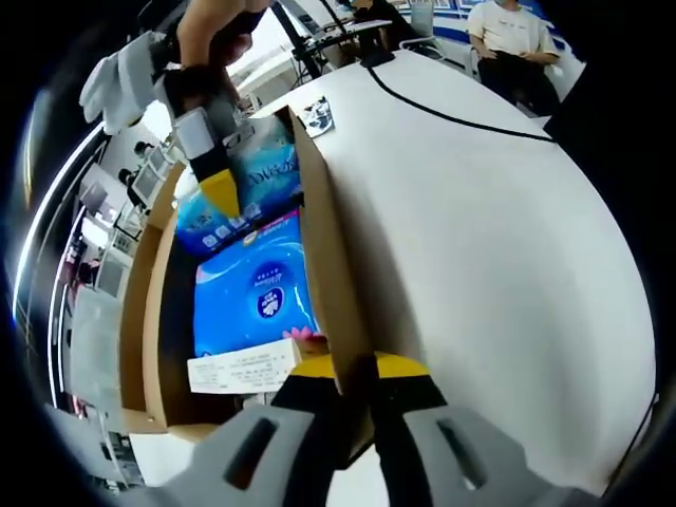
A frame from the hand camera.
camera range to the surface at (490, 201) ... 16.9 centimeters
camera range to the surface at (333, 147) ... 28.2 centimeters
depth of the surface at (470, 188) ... 18.1 centimeters
